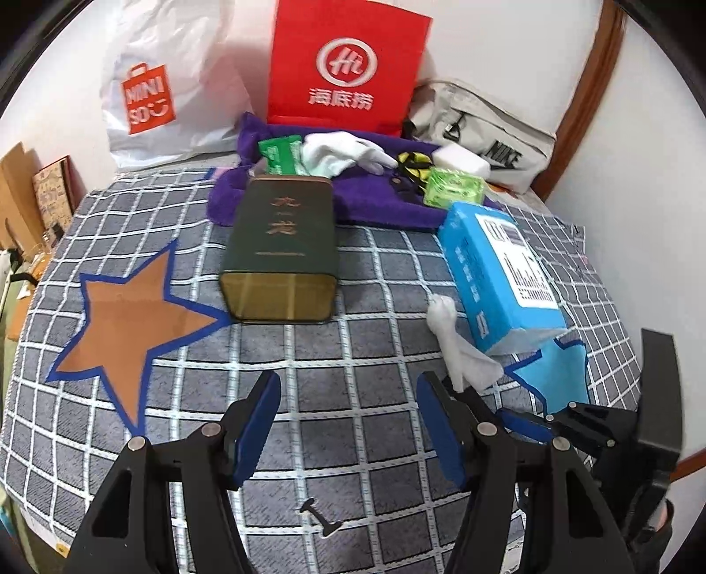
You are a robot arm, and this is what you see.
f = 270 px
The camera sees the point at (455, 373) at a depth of 7.9 in.
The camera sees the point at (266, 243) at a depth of 6.6 in.
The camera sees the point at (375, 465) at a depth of 6.3 in.
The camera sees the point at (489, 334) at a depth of 8.1 in.
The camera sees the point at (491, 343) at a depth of 8.1 in.
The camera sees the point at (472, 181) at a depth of 11.2 in.
